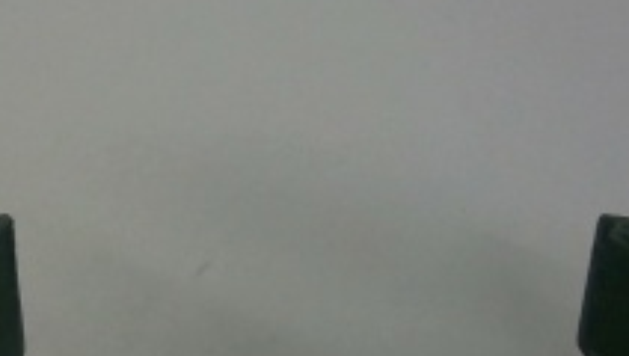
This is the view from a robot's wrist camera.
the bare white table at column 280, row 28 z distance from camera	177 mm
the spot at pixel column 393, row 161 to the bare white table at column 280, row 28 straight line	53 mm
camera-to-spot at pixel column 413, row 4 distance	180 mm
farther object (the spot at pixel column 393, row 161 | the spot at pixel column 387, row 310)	The spot at pixel column 393, row 161
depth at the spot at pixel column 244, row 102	162 mm
